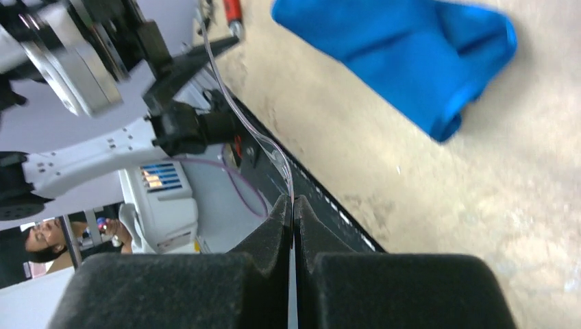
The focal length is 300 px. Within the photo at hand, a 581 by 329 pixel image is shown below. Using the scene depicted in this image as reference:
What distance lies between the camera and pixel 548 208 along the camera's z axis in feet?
0.708

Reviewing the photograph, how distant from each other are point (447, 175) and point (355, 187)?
0.118m

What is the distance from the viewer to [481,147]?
24.3 cm

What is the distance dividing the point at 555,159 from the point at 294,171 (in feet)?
1.035

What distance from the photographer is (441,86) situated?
0.226 metres

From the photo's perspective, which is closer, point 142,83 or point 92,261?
point 92,261

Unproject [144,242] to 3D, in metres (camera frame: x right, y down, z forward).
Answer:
(-0.391, 0.190, 0.765)

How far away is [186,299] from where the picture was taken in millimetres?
31

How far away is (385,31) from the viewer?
0.261 metres

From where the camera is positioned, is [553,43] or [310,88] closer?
[553,43]

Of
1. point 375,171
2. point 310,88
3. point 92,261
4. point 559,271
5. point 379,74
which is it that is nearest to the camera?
point 92,261

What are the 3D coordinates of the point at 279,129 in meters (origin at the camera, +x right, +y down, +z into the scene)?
(-0.027, -0.063, 0.475)

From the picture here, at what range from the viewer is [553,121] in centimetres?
20.3

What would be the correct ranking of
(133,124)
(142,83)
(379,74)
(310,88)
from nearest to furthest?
(379,74)
(310,88)
(133,124)
(142,83)

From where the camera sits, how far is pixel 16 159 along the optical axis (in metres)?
0.435

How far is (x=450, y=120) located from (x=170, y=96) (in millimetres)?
242

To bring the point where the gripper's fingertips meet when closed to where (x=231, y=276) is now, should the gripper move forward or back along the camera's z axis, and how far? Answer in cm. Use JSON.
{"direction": "back", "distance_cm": 11.7}

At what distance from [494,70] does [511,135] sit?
53 millimetres

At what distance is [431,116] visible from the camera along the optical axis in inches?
9.14

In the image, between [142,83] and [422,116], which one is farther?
[142,83]

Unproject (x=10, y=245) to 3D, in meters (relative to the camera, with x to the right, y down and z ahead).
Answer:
(-0.982, 0.262, 1.012)

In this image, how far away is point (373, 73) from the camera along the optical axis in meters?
0.293

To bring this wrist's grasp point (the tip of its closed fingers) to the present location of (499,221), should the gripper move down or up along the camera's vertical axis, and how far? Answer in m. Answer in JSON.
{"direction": "down", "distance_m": 0.028}

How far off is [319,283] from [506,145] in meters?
0.254

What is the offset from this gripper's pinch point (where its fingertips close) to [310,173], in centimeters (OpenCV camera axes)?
(2.2, -0.9, 28.7)

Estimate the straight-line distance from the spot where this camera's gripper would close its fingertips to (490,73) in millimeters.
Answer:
170

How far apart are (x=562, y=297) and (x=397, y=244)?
0.143 metres
